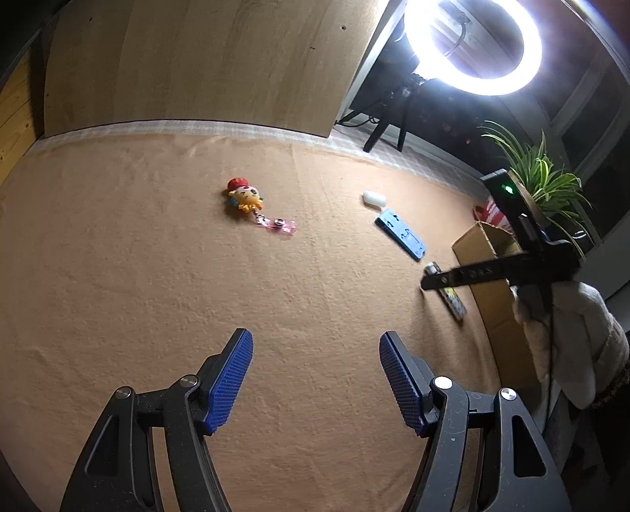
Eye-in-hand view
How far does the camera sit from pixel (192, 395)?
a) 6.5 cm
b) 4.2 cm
a
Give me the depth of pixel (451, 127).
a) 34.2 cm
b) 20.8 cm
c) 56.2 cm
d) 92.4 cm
c
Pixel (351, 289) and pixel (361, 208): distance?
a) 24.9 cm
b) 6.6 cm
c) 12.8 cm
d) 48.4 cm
c
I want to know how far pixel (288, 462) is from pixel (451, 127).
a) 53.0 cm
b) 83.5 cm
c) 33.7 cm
b
